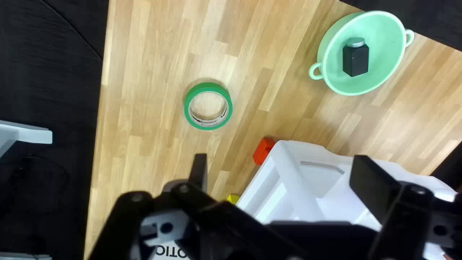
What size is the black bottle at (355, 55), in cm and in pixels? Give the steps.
Actual span ≈ 7.2 cm
Edges: (355, 37), (355, 75)
Apparent span = 75 - 37 = 38 px
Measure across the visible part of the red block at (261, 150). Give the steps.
Actual span ≈ 7.2 cm
Edges: (254, 162), (270, 138)
Apparent span = √((270 - 254)² + (162 - 138)²) = 29 px
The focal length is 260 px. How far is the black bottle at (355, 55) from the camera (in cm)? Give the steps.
Distance from the camera = focal length × actual span / apparent span = 260 × 7.2 / 38 = 49.3 cm
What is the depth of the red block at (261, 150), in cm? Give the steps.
Distance from the camera = focal length × actual span / apparent span = 260 × 7.2 / 29 = 64.6 cm
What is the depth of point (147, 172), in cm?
65.0
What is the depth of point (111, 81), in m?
0.514
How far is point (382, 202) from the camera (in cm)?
12.9
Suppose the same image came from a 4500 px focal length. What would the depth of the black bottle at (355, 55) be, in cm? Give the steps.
Distance from the camera = focal length × actual span / apparent span = 4500 × 7.2 / 38 = 852.6 cm
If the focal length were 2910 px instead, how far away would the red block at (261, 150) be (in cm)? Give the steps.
Distance from the camera = focal length × actual span / apparent span = 2910 × 7.2 / 29 = 722.5 cm
